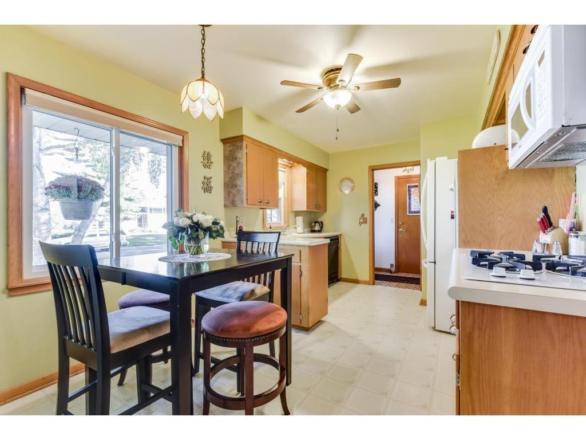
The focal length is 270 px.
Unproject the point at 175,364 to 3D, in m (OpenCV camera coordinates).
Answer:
(-0.50, 0.62, 1.15)

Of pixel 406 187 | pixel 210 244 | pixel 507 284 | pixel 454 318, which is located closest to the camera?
pixel 507 284

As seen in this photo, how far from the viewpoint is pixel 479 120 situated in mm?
3014

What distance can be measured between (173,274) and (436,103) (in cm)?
317

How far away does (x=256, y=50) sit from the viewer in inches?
80.8

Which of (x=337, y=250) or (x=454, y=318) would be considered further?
(x=337, y=250)

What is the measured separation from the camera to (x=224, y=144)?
3.33 m

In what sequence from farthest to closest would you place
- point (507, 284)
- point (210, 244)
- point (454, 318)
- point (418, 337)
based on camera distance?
point (210, 244)
point (418, 337)
point (454, 318)
point (507, 284)

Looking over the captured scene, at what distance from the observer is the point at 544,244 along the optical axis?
158 cm

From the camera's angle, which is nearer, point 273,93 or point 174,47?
point 174,47

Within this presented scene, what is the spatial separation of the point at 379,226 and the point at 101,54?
5405 mm

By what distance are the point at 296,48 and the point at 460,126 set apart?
2.44m

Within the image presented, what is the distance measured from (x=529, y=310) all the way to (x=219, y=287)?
5.57 feet

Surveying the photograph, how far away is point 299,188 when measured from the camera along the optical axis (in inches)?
180

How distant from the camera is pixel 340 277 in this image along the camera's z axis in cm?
495

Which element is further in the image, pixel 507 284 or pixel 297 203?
pixel 297 203

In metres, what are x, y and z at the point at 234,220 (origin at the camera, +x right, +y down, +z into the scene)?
(-0.74, 0.00, 3.45)

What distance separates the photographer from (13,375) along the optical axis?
1.74 metres

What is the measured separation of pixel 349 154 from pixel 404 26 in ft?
10.4

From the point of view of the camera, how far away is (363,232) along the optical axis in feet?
15.7

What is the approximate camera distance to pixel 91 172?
2.21 m

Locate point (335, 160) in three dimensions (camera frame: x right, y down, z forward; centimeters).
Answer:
(80, -113, 514)

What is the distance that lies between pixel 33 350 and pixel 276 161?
118 inches
